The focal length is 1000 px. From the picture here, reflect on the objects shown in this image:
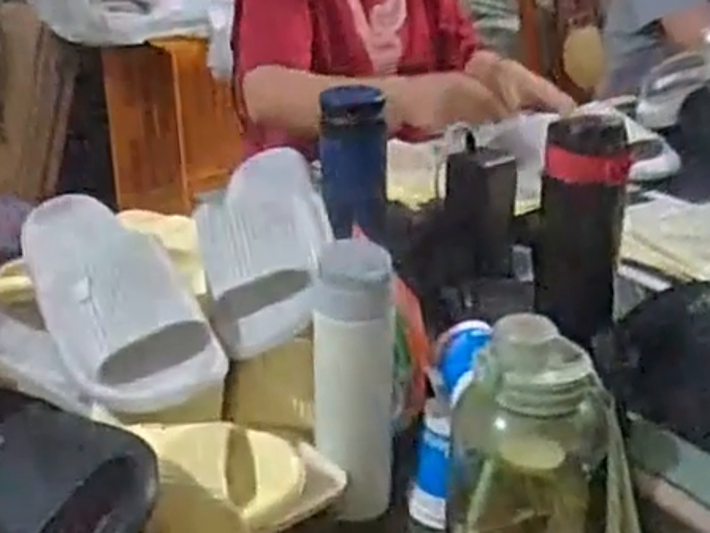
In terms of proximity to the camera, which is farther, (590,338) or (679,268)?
(679,268)

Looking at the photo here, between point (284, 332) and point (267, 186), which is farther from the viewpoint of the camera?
point (267, 186)

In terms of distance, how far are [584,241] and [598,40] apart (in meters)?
1.656

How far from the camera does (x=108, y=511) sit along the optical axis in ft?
2.064

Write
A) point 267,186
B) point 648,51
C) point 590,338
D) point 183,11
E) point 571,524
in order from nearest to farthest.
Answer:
point 571,524 < point 590,338 < point 267,186 < point 648,51 < point 183,11

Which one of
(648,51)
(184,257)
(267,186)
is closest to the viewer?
(184,257)

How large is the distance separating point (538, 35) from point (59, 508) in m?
1.968

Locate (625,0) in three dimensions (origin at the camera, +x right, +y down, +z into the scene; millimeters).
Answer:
(530, -522, 1991)

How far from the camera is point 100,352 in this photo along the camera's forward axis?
78.3 cm

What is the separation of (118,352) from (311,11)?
2.612ft

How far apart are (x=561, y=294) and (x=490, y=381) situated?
0.158 m

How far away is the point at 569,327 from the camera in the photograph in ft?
2.586

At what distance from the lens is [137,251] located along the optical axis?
0.824 meters

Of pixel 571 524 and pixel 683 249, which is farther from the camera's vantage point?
pixel 683 249

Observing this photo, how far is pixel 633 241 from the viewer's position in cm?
112.5

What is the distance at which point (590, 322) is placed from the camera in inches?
30.79

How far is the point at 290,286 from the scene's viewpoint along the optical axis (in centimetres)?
88.4

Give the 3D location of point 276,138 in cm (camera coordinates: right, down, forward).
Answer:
(-10.6, -17.1, 134.2)

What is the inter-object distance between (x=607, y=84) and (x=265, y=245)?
1319mm

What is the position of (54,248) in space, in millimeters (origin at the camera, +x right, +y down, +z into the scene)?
(-252, -15, 831)

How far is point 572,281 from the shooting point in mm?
785

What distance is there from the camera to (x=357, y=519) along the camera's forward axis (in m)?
0.799

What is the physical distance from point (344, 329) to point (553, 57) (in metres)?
1.763
